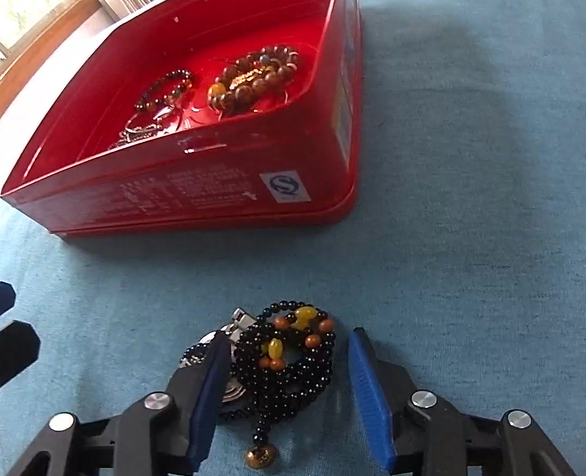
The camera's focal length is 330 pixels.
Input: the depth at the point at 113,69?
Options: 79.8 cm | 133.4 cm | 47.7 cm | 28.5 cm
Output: 28.5 cm
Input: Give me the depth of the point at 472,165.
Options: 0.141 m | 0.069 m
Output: 0.141 m
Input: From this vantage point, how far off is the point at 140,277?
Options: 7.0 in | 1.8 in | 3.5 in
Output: 7.0 in
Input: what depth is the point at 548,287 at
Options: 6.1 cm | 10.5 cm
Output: 10.5 cm
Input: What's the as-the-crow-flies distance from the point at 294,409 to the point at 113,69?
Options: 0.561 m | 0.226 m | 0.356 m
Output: 0.356 m
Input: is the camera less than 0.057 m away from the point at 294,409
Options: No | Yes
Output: No
